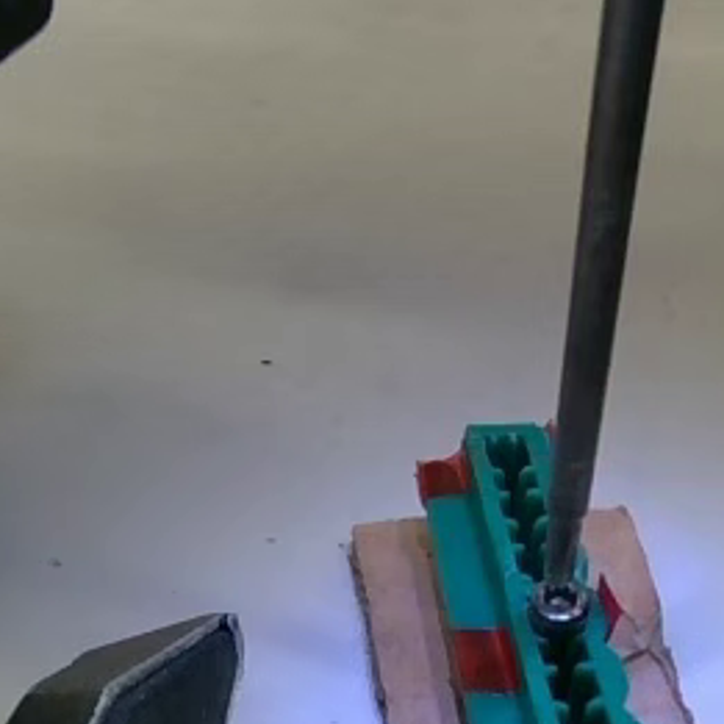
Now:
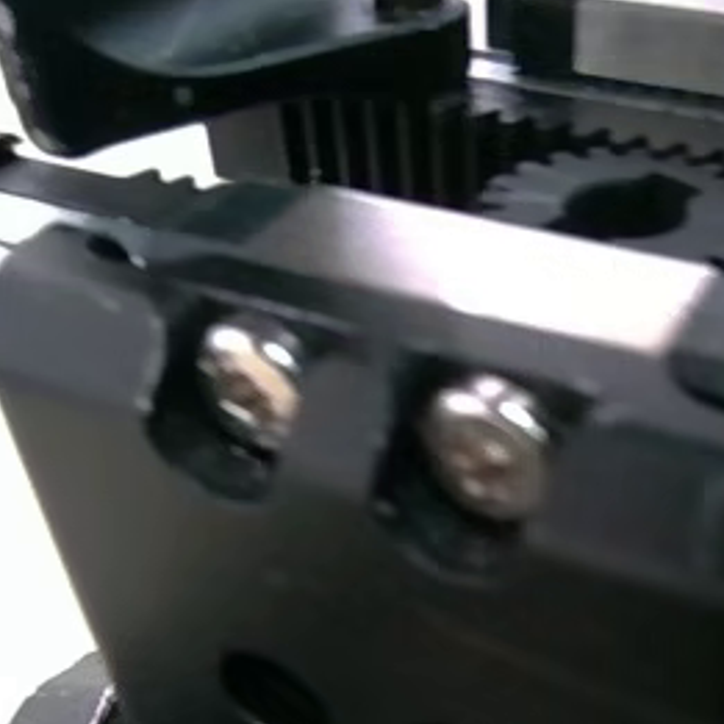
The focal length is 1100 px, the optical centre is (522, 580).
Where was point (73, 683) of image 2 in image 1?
on the gripper
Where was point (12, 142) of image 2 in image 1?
out of view
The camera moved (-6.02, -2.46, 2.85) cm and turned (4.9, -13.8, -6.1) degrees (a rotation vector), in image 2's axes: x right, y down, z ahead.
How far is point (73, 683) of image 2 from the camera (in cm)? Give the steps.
Match in image 1: it moves with the camera, so can't triangulate
Depth ≈ 7.5 cm
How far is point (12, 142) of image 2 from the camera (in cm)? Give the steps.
Match in image 1: out of view, so can't triangulate
Depth ≈ 6.6 cm
